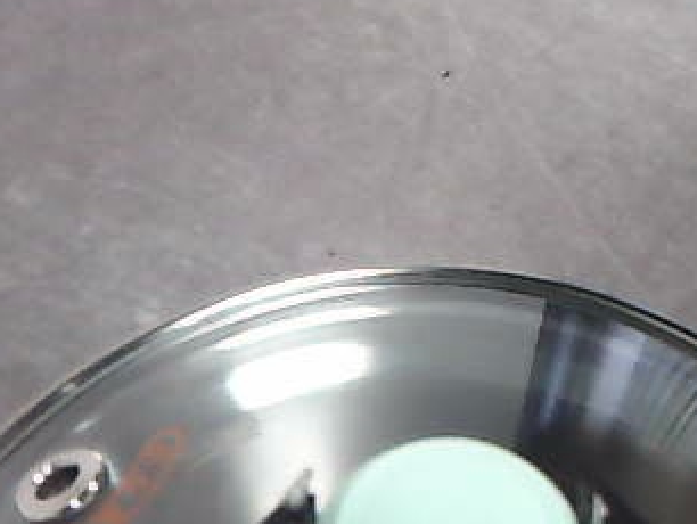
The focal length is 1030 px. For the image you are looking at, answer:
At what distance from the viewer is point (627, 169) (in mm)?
434

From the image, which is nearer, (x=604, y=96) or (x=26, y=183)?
(x=26, y=183)

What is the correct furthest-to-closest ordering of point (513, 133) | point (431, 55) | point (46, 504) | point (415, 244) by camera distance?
point (431, 55), point (513, 133), point (415, 244), point (46, 504)

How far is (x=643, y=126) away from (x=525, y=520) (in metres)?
0.380

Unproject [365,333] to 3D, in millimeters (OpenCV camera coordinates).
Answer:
(3, 13, 180)

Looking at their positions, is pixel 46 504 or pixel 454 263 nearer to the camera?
pixel 46 504

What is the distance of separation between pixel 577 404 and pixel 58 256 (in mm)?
273

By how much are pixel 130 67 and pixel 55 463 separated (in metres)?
0.344

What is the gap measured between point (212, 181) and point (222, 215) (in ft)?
0.069

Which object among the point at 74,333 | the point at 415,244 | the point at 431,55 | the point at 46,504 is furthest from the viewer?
the point at 431,55

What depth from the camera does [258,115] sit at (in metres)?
0.460

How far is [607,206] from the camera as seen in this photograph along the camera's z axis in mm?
419

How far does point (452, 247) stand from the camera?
0.403 m

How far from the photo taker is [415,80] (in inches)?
18.82

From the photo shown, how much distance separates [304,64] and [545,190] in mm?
134

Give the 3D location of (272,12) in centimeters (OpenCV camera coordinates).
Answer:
(-3.7, -12.3, 51.6)

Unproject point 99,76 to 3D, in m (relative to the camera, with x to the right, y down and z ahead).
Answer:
(-0.111, -0.083, 0.478)

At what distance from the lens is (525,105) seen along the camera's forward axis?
1.528 feet

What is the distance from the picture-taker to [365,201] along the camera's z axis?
421mm

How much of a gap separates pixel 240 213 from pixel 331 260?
45mm

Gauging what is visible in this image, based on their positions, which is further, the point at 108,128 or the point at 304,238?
the point at 108,128

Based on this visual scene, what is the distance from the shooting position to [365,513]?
0.105m

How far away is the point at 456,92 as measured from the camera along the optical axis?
0.472 m
